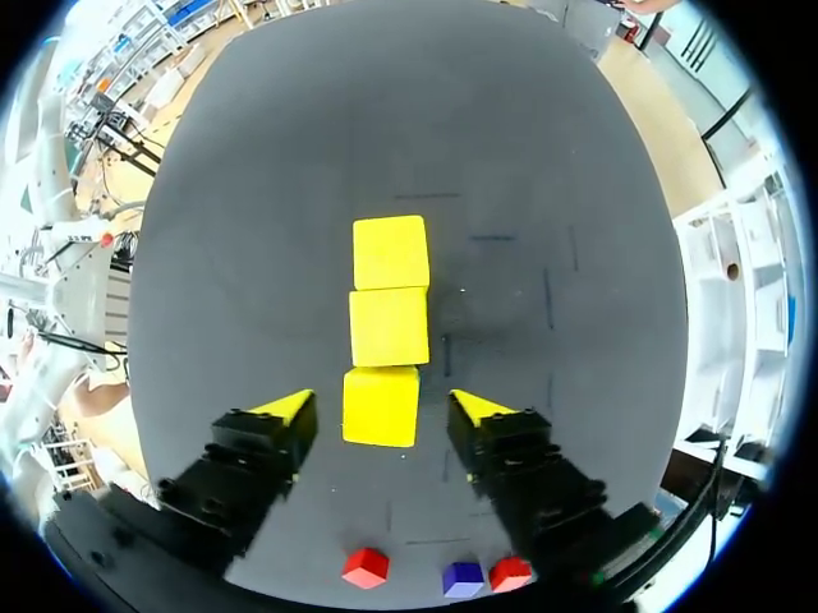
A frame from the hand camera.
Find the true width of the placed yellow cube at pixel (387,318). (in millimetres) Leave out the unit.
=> 29
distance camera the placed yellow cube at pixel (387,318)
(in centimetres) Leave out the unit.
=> 10.4
